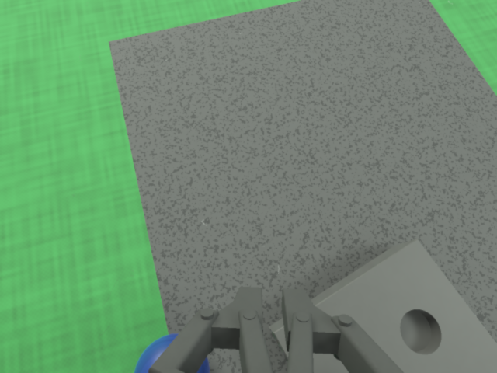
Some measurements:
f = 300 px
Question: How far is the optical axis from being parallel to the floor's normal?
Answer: 20 degrees

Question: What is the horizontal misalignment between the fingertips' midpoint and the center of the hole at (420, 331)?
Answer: 8.2 cm

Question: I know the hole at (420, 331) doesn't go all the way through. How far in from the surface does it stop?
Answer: 0.9 cm

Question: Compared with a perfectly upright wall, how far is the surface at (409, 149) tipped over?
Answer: 90 degrees

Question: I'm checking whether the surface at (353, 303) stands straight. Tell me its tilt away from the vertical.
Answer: 90 degrees

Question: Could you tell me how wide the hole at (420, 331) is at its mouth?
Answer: 2.1 cm

